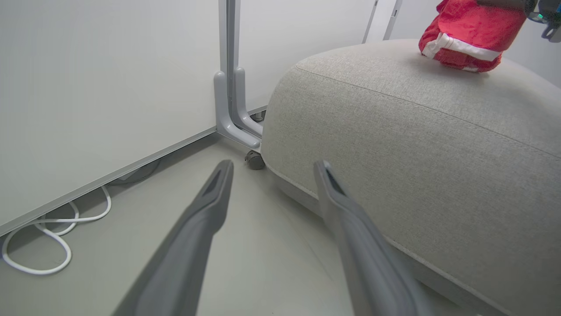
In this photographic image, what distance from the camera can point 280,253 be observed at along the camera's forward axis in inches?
17.57

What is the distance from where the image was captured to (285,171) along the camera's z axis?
440 mm

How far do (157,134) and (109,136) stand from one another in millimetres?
102

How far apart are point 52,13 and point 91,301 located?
452 mm

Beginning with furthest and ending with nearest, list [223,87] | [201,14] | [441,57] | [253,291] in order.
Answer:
[223,87]
[201,14]
[253,291]
[441,57]

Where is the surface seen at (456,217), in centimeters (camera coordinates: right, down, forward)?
(22.9, 8.6, 27.0)

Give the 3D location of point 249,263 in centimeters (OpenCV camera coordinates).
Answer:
(-6.2, 22.4, 42.1)

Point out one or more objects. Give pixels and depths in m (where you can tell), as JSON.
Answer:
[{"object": "white cable", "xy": [44, 245]}, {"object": "partition post", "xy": [230, 88], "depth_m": 0.656}]

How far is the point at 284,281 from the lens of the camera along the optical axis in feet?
1.317

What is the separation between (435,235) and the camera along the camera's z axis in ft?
0.972

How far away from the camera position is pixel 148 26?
39.6cm

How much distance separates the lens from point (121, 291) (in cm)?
35.3

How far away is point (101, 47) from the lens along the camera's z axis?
1.144 ft

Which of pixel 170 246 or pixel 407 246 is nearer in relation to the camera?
pixel 170 246

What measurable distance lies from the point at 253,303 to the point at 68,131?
1.461 feet

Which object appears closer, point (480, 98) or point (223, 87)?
point (480, 98)

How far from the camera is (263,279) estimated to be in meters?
0.401

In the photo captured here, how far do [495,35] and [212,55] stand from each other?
54.7 cm
